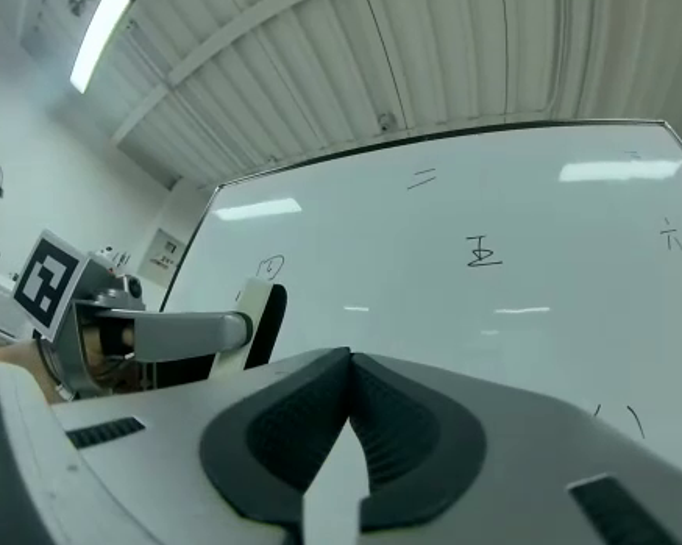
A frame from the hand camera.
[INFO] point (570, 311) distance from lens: 208 millimetres
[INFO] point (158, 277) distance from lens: 2321 millimetres
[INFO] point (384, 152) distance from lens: 435 millimetres
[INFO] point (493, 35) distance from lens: 757 millimetres
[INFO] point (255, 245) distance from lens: 475 millimetres
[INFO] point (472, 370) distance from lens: 239 millimetres
